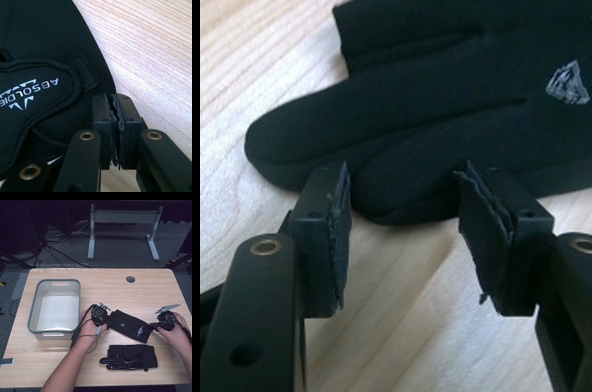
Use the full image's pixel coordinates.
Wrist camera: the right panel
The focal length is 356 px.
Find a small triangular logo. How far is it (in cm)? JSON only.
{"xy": [566, 84], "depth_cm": 11.6}
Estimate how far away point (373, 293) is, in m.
0.107
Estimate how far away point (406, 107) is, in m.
0.109
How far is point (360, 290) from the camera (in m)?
0.107
